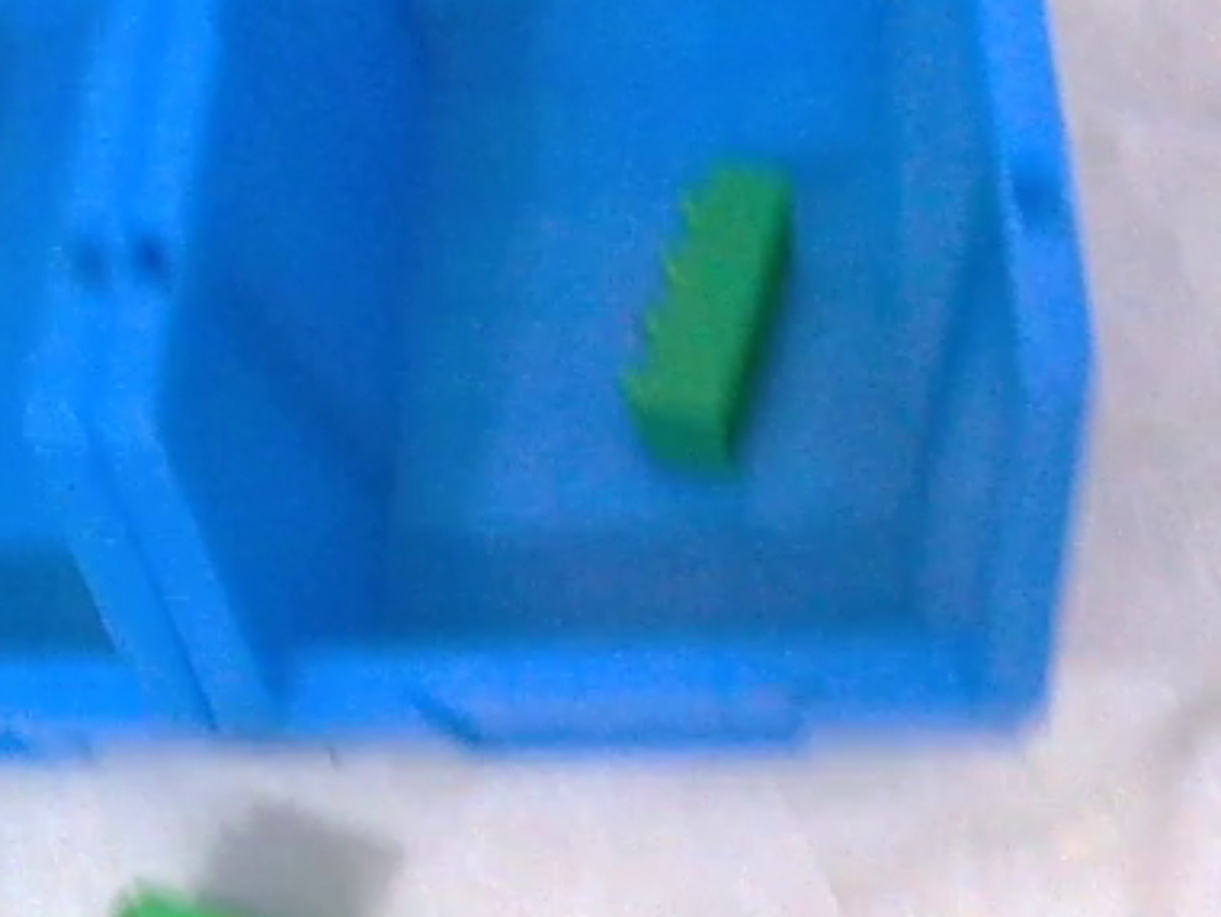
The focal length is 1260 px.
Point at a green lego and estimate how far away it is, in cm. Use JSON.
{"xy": [709, 315], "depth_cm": 27.6}
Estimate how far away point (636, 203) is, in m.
0.326
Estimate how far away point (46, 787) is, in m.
0.297
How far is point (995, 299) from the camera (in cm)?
19.8
